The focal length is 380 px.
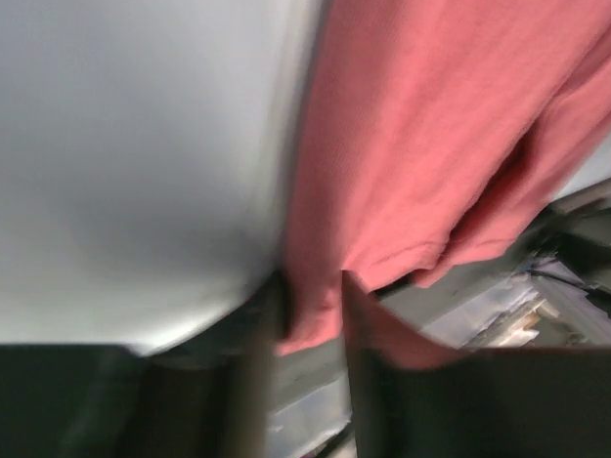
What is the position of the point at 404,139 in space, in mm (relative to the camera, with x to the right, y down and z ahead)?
(31, -29, 123)

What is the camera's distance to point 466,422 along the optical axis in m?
0.04

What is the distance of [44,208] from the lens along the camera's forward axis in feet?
0.25

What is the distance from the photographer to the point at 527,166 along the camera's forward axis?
0.19 meters

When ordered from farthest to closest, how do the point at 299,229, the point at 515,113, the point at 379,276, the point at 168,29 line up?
the point at 379,276, the point at 515,113, the point at 299,229, the point at 168,29

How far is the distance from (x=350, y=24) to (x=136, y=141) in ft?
0.17

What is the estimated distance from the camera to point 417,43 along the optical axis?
0.09 meters

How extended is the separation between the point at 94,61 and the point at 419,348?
3.04 inches

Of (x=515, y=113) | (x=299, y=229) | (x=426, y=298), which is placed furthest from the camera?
(x=426, y=298)

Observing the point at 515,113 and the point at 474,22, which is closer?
the point at 474,22

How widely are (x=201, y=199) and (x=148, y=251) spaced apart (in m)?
0.02

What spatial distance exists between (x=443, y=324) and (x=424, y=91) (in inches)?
15.50

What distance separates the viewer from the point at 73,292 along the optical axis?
9.7 cm

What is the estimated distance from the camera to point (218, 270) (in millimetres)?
124

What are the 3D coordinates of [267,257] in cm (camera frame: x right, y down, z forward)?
(-1.4, 1.0, 13.6)

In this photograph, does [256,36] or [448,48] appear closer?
[256,36]

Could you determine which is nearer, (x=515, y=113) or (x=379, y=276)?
(x=515, y=113)

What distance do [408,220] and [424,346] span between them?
0.10 metres

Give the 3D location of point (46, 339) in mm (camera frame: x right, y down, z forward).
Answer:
(-70, 30, 105)

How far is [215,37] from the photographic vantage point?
0.231ft

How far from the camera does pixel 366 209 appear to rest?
135 millimetres

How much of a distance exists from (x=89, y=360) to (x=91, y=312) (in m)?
0.08

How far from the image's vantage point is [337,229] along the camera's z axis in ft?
0.41
